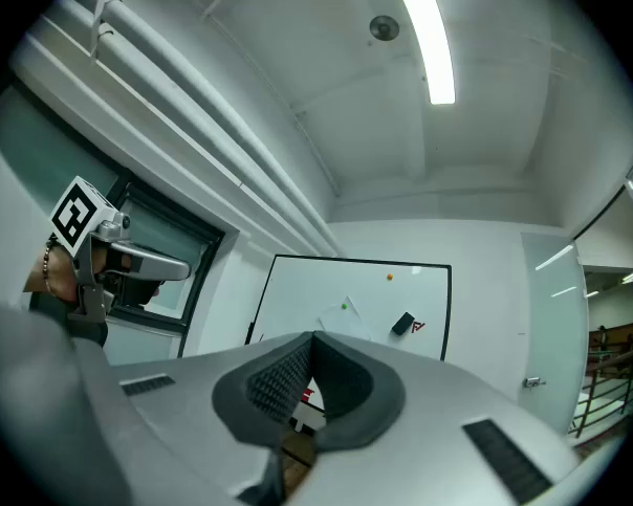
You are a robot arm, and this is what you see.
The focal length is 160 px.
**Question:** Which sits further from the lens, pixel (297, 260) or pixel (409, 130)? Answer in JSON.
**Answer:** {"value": "pixel (409, 130)"}

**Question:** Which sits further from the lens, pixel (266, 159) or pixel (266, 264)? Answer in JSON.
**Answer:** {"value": "pixel (266, 264)"}

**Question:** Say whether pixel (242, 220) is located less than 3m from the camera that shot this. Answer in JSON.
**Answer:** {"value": true}

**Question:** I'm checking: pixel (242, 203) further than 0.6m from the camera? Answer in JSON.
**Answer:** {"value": true}

